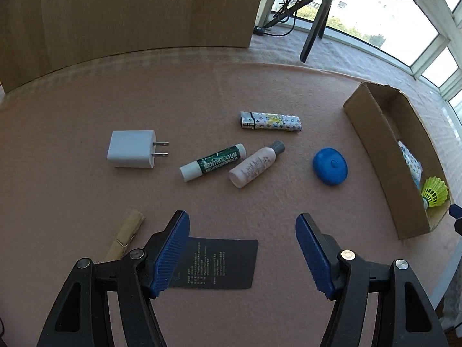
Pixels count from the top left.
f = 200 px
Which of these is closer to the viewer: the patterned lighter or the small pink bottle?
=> small pink bottle
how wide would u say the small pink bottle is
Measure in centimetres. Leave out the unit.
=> 2.0
